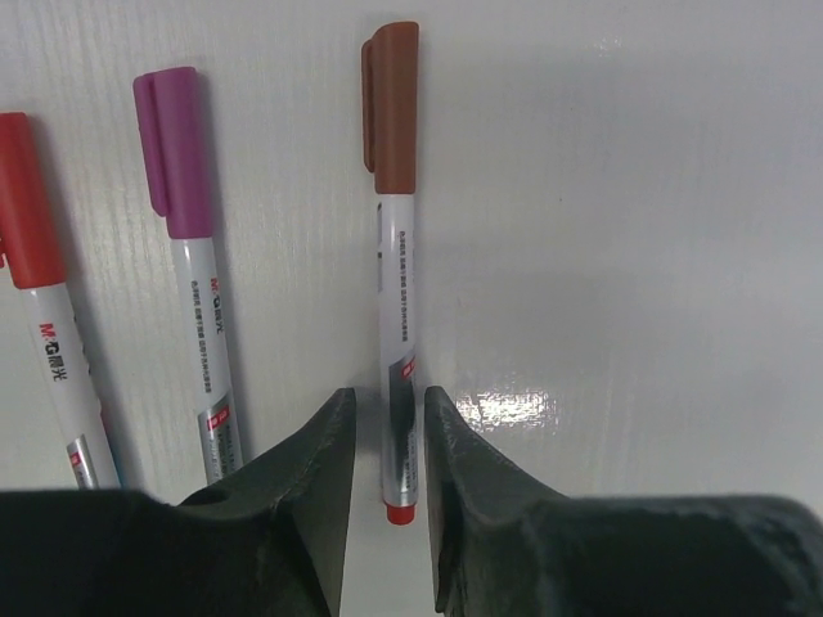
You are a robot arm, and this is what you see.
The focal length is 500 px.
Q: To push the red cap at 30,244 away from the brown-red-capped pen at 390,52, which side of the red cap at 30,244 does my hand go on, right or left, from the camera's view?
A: right
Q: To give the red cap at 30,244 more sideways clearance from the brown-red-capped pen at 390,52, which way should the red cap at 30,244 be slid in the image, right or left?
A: left
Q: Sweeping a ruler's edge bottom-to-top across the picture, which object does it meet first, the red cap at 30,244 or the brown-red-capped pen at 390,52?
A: the red cap
